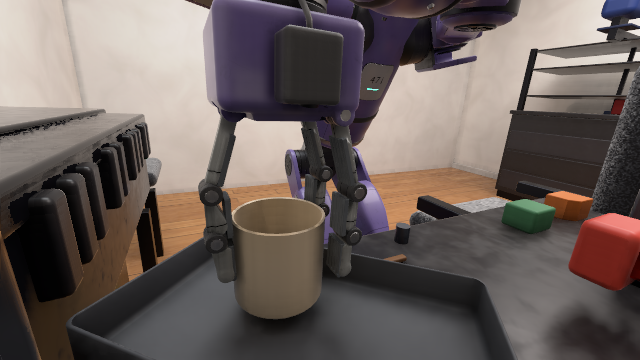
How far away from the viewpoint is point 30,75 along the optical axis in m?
1.525

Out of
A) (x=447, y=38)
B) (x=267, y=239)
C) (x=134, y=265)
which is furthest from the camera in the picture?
(x=134, y=265)

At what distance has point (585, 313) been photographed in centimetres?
27.0

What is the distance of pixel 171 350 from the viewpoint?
196mm

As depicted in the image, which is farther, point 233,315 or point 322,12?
point 233,315

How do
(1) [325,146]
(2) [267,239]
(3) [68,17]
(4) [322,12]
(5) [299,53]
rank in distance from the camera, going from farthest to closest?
1. (3) [68,17]
2. (1) [325,146]
3. (2) [267,239]
4. (4) [322,12]
5. (5) [299,53]

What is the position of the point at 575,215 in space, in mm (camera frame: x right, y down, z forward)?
(463, 64, 491)

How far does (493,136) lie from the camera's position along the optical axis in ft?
12.675

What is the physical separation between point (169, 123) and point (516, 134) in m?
3.517

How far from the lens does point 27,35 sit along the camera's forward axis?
5.029 feet

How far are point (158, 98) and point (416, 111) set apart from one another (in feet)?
10.423

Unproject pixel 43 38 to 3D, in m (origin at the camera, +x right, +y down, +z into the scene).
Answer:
(-1.750, -0.896, 1.713)

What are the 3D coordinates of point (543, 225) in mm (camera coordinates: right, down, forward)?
(363, 74, 440)

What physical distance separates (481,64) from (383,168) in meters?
2.086

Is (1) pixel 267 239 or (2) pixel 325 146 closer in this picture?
(1) pixel 267 239

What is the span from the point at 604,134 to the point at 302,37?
3.213m

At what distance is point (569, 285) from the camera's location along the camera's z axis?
0.312m

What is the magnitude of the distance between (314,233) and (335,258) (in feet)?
0.103

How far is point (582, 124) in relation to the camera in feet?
7.808

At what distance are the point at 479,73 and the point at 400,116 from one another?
141.4 centimetres

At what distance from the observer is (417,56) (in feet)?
2.215

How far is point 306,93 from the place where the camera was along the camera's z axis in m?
0.137

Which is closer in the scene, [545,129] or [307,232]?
[307,232]
